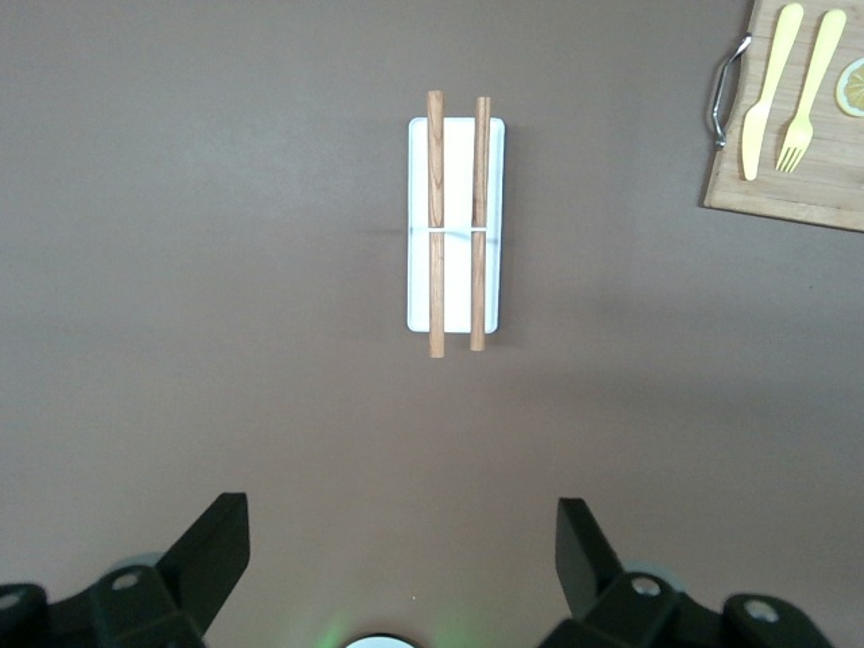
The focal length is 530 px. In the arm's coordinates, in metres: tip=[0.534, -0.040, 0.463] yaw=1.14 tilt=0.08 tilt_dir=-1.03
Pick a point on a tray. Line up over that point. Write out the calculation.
Tray: pixel (455, 223)
Going straight down, the gripper lands at: (442, 339)
Gap right in the picture ≈ 0.014 m
Gap up in the picture ≈ 0.110 m
Picture right, in the arm's axes = (cos(yaw), sin(yaw)) = (cos(1.14), sin(1.14)) = (0.418, 0.909)
Picture up, in the arm's axes = (-sin(yaw), cos(yaw)) = (-0.909, 0.418)
Move = gap right · picture right + gap up · picture up = 0.014 · (0.418, 0.909) + 0.110 · (-0.909, 0.418) = (-0.094, 0.059) m
Goal = tip + move = (0.534, -0.040) + (-0.094, 0.059) = (0.440, 0.019) m
Distance to move = √((-0.094)² + 0.059²) = 0.111 m
Lined up already (within 0.02 m)? 0.111 ≥ 0.02, so no
